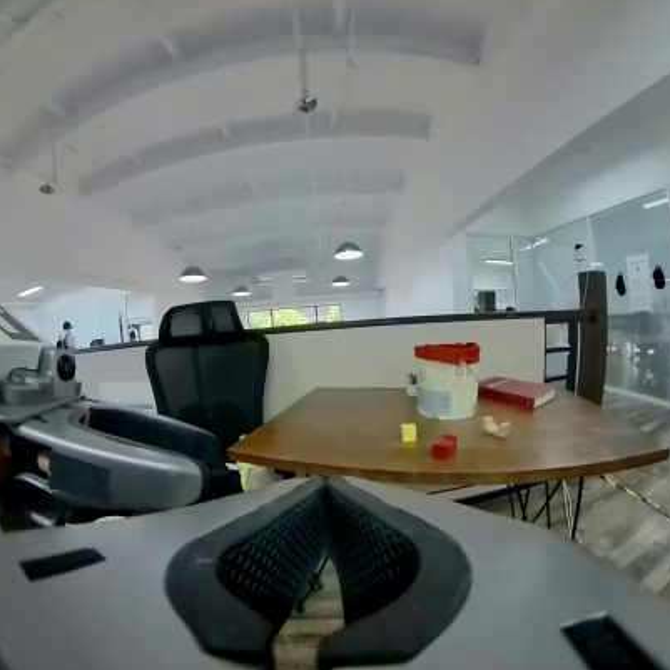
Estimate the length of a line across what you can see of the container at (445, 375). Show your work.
Physical size ≈ 16.0 cm
Edge pixels: (418, 380), (477, 380)
Apparent size = 477 − 418 = 59 px
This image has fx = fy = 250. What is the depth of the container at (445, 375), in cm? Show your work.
Distance = focal length × physical size ÷ apparent size = 250 × 16.0 ÷ 59 = 67.8 cm
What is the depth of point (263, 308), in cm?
581.7
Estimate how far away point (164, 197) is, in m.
3.451
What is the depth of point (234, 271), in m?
5.685
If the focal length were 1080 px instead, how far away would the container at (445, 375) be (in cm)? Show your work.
Distance = focal length × physical size ÷ apparent size = 1080 × 16.0 ÷ 59 = 292.9 cm
